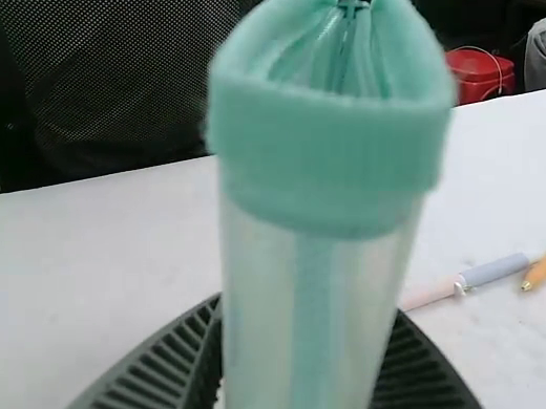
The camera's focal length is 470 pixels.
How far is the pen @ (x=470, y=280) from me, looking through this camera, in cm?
33.6 centimetres
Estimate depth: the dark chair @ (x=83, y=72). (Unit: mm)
559 millimetres
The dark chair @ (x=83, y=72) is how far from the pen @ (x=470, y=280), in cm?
47.4 centimetres
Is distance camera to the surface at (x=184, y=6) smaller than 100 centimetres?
yes
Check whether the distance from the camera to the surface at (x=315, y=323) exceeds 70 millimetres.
yes
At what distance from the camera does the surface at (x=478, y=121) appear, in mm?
569 millimetres
